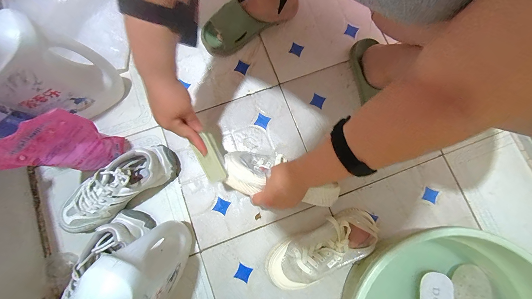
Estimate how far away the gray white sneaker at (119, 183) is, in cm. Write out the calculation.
Opposite edges: (60, 227), (174, 152)
Actual size across the line of sight ≈ 27.8 cm
Size in the image = √((174 - 60)² + (227 - 152)²) = 136 px
Focal length ≈ 220 px
Distance = focal length · actual size / size in the image = 220 · 27.8 / 136 = 45.0 cm
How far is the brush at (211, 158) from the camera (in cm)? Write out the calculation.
Opposite edges: (199, 133), (224, 181)
Actual size across the line of sight ≈ 9.7 cm
Size in the image = √((224 - 199)² + (181 - 133)²) = 54 px
Distance = focal length · actual size / size in the image = 220 · 9.7 / 54 = 39.5 cm
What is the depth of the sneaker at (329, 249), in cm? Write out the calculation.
Opposite edges: (268, 275), (377, 219)
Actual size across the line of sight ≈ 24.8 cm
Size in the image = √((377 - 268)² + (275 - 219)²) = 123 px
Distance = focal length · actual size / size in the image = 220 · 24.8 / 123 = 44.4 cm
